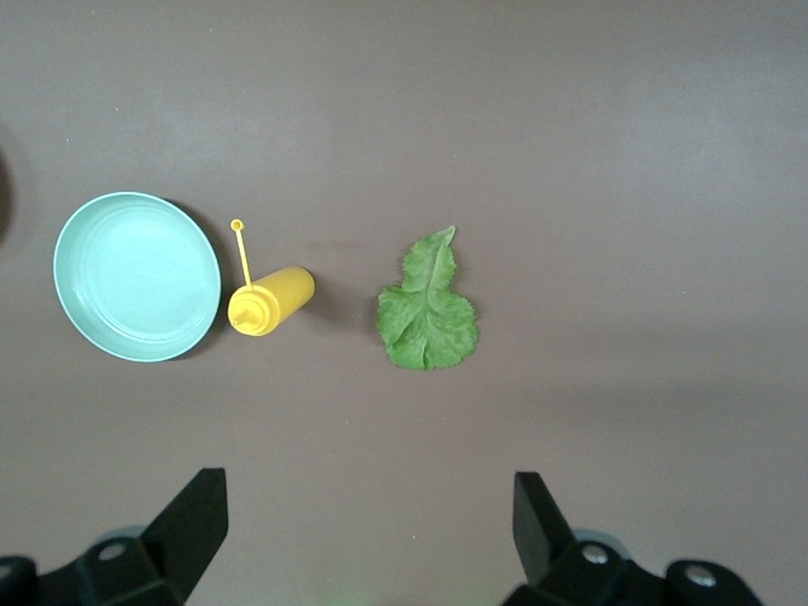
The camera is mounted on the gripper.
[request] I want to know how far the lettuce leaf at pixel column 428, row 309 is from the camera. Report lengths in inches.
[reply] 22.2 inches
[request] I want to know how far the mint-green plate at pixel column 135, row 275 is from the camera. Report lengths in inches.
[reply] 22.9 inches
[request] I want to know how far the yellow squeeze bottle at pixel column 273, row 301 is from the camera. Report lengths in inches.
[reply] 17.3 inches
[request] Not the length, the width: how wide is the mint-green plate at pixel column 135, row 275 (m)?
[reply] 0.198 meters
